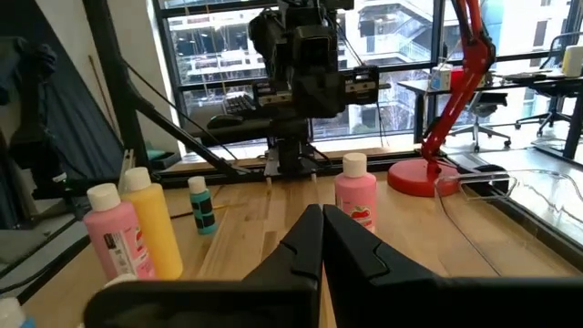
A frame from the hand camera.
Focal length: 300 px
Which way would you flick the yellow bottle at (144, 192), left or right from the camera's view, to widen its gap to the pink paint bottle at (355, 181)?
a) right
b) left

b

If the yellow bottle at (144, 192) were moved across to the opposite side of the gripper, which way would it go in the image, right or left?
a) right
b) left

a

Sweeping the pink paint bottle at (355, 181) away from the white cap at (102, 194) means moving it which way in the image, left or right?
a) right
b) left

a

